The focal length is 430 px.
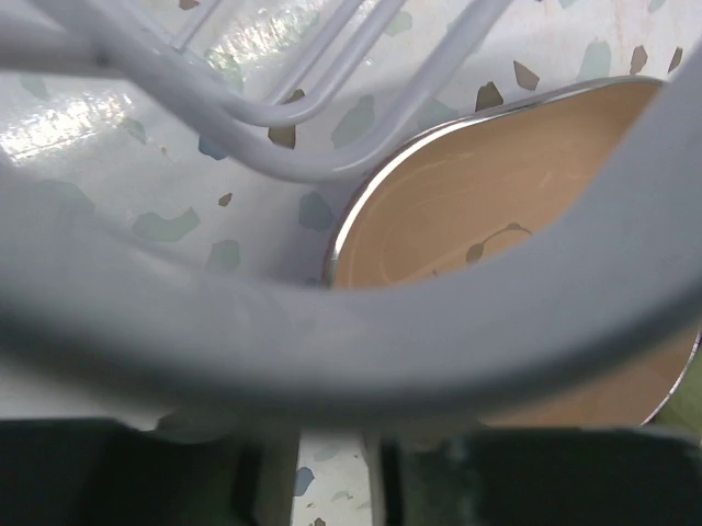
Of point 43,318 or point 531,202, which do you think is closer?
point 43,318

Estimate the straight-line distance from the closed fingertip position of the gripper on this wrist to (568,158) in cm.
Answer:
10.5

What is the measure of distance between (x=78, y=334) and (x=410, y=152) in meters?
0.114

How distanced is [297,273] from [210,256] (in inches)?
1.20

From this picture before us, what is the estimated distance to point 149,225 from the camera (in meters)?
0.133

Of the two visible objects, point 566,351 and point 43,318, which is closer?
point 43,318

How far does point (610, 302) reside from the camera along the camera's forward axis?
14.8 cm

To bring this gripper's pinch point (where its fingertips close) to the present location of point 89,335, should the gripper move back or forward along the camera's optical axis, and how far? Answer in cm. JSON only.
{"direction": "back", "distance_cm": 1.8}

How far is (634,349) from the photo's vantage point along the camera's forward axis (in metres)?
0.158

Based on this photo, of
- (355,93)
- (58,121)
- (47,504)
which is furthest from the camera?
(355,93)

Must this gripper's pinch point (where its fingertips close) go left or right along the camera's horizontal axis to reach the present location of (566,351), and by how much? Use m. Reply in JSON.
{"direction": "right", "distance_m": 0.081}

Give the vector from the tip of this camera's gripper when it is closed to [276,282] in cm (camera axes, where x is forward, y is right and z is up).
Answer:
(0.4, -2.1, 1.9)

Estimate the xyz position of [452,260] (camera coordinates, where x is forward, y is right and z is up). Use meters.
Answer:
(0.155, 0.034, 0.002)

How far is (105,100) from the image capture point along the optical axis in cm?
11.9

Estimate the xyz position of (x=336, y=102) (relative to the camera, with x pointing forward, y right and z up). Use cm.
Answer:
(13.9, -0.7, 5.4)

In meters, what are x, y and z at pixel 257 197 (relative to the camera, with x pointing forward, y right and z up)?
(0.141, -0.033, 0.023)

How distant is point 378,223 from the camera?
13.7 centimetres

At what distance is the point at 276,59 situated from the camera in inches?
5.11

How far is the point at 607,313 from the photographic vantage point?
5.85 inches

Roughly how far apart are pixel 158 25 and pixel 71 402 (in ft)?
0.394

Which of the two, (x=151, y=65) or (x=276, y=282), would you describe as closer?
(x=151, y=65)

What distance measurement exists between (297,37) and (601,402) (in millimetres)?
173

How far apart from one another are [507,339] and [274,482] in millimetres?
86

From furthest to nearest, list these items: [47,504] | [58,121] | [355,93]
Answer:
1. [355,93]
2. [58,121]
3. [47,504]

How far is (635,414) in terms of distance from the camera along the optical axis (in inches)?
6.79

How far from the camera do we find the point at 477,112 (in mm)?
156
